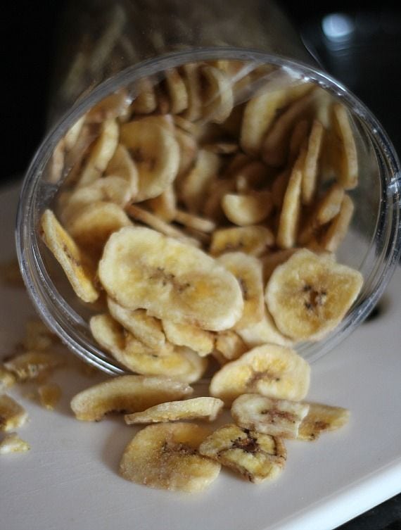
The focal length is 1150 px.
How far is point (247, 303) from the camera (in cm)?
33.3
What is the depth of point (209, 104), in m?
0.335
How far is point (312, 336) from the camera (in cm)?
33.0
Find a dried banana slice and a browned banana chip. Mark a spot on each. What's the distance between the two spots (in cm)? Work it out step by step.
Dried banana slice: at (169, 280), depth ≈ 32.7 cm
Browned banana chip: at (126, 396), depth ≈ 31.9 cm
Offset across the image ≈ 3.4 cm
Depth offset = 32.7 - 31.9 = 0.8 cm
Total distance = √(offset across the image² + depth offset²) = √(3.4² + 0.8²) = 3.5 cm
